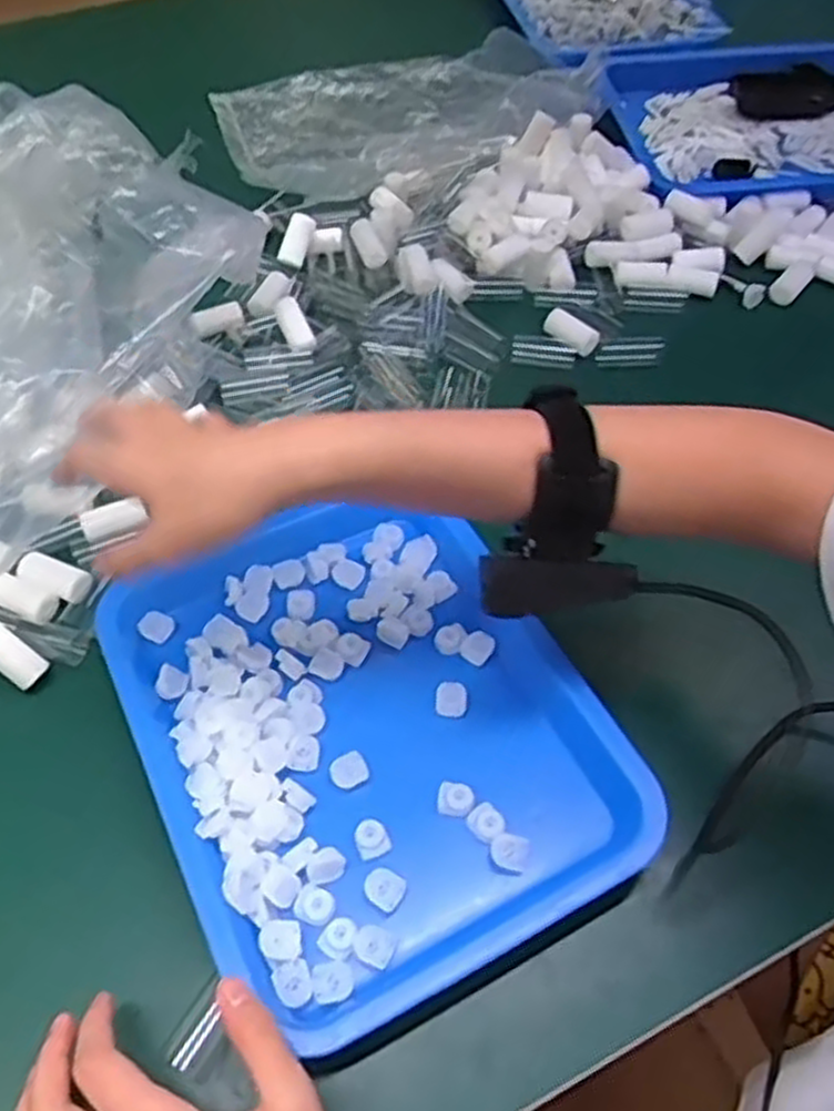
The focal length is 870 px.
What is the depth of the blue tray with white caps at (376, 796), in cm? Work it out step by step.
Edge pixels: (239, 541), (502, 973)
Real span ≈ 27.6 cm
Apparent span = √((502 − 239)² + (973 − 541)²) = 506 px
Distance = focal length × real span ÷ apparent span = 870 × 27.6 ÷ 506 = 47.5 cm
